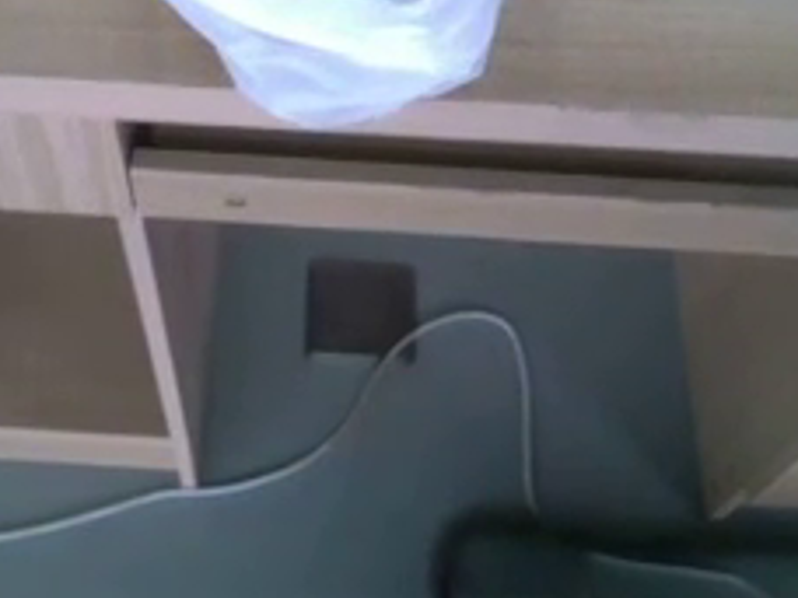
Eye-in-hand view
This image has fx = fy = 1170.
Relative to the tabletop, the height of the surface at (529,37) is 0.0 in.
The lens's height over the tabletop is 16.2 in.
